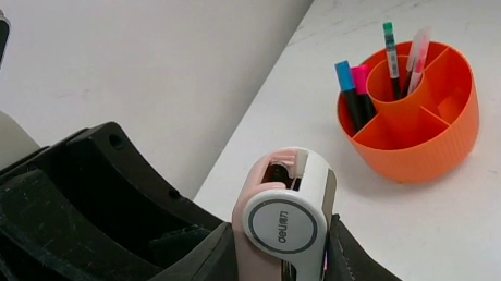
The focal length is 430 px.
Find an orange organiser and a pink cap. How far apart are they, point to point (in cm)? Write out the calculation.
Orange organiser: pixel (400, 136), depth ≈ 48.3 cm
Pink cap: pixel (362, 71), depth ≈ 48.9 cm
Gap across the image ≈ 8.6 cm
Depth gap = 48.9 − 48.3 = 0.6 cm
Straight-line distance = √(gap across the image² + depth gap²) = √(8.6² + 0.6²) = 8.6 cm
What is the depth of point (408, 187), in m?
0.512
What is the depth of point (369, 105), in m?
0.485
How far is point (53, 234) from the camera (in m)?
0.125
